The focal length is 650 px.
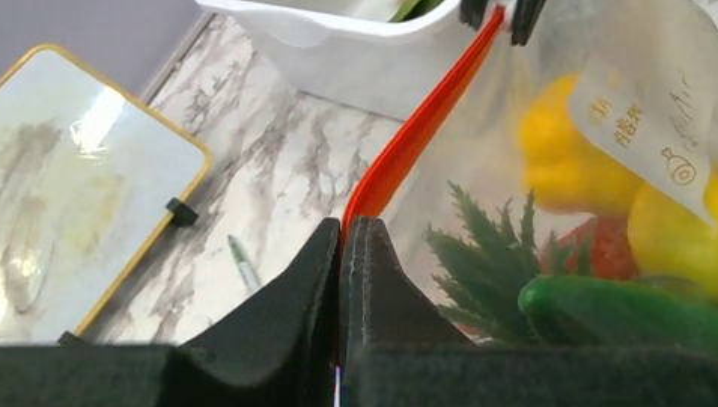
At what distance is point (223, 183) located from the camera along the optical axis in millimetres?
664

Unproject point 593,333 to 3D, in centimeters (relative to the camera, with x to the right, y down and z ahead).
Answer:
(6.3, 3.5, 17.6)

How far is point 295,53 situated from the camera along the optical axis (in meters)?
0.59

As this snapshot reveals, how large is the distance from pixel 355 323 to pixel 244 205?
0.55 meters

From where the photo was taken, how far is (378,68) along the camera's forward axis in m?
0.52

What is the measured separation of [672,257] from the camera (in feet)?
0.66

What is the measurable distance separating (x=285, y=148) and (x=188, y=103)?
19.7cm

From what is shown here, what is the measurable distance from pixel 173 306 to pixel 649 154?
470 mm

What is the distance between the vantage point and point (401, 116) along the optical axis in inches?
23.30

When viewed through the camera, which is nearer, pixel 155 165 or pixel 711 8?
pixel 711 8

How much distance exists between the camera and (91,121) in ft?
2.07

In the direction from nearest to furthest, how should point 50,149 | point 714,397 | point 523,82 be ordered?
point 714,397 → point 523,82 → point 50,149

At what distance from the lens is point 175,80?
839mm

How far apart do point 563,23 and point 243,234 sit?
0.43m

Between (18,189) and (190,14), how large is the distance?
425mm

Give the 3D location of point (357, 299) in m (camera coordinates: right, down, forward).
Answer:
(0.000, 0.014, 0.098)

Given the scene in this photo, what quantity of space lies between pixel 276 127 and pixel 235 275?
0.18 meters

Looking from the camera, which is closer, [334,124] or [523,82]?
[523,82]

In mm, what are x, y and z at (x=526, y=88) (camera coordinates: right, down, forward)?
(54, -38, 208)

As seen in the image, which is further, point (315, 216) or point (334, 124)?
point (334, 124)

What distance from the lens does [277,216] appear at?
60.1 cm

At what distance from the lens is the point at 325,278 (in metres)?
0.11

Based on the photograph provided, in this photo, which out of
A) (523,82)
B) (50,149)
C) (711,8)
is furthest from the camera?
(50,149)
